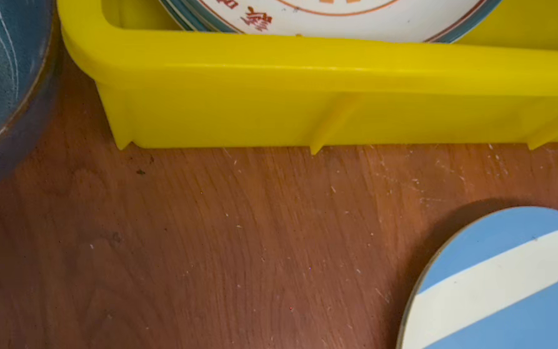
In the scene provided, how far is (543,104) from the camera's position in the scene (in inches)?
8.86

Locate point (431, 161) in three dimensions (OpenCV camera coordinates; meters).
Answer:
(0.096, -0.005, 0.274)

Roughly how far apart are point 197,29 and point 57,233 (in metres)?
0.11

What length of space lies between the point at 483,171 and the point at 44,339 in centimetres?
27.2

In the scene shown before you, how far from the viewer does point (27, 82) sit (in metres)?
0.15

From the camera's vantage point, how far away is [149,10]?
0.24 m

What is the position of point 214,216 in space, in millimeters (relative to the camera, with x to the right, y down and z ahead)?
(-35, 22, 224)

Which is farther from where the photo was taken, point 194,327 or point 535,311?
point 535,311

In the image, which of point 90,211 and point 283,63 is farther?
point 90,211

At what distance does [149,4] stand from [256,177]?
10.3cm

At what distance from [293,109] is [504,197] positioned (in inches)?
6.75

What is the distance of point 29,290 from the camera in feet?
0.62

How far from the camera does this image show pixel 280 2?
23.4 cm

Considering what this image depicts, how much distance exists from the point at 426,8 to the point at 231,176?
5.20 inches

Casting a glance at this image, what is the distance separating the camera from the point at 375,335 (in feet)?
0.75

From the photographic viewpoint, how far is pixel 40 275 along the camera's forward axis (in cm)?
19.3

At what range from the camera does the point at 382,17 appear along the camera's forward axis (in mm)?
240

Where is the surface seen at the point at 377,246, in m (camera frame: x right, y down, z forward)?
(0.058, 0.041, 0.246)

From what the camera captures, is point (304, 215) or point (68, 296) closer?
point (68, 296)

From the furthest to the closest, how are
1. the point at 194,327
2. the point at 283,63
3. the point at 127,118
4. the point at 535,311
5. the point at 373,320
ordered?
the point at 535,311, the point at 373,320, the point at 194,327, the point at 127,118, the point at 283,63

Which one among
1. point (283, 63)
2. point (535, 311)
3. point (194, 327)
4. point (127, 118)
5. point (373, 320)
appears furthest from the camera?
point (535, 311)

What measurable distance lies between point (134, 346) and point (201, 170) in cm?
9.1

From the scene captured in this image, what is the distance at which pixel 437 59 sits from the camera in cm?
16.4
